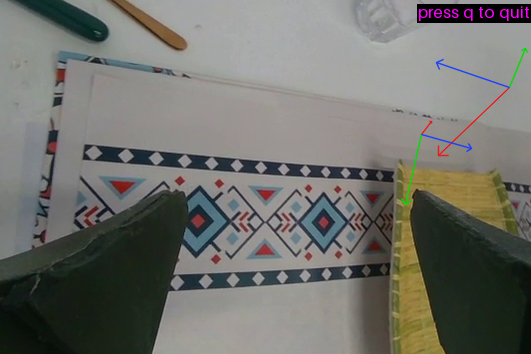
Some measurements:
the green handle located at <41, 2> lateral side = left
